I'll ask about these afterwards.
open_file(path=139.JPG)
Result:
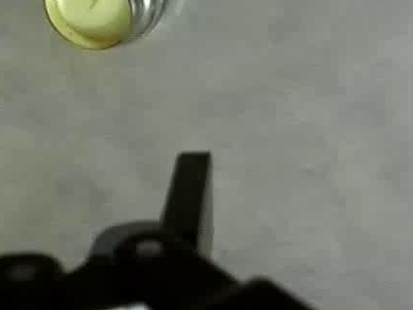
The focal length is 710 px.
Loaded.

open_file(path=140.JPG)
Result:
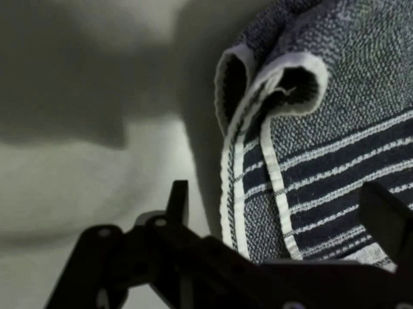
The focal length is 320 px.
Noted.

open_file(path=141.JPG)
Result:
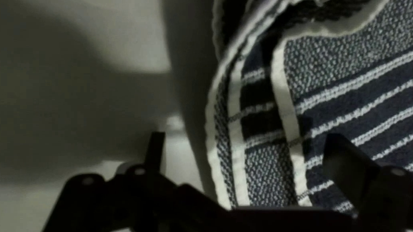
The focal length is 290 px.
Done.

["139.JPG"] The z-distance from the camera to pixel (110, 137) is 59.7 centimeters.
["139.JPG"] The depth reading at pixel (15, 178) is 65.3 centimeters.
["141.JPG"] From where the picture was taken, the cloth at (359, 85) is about 17.4 centimeters away.
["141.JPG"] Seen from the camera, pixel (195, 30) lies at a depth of 15.5 centimeters.
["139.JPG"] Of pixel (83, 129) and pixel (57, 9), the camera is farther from pixel (83, 129).
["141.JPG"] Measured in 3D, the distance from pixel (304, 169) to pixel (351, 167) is 4.1 centimeters.
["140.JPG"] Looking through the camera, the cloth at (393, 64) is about 21.0 centimeters away.
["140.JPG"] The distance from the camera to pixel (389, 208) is 13.1 centimeters.
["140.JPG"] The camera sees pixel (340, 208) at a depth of 24.3 centimeters.
